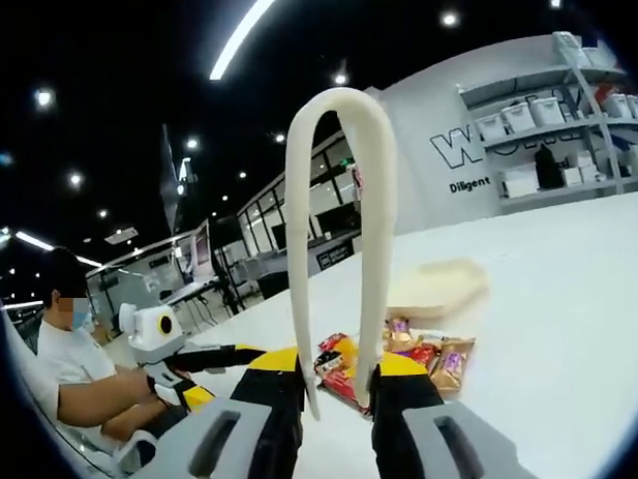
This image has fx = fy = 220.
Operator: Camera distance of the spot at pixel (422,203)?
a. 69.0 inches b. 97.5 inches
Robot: b.
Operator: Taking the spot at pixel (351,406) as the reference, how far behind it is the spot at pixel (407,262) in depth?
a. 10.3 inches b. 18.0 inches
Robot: b.
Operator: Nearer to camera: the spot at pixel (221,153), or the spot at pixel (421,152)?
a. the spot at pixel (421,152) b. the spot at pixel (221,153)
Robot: a.
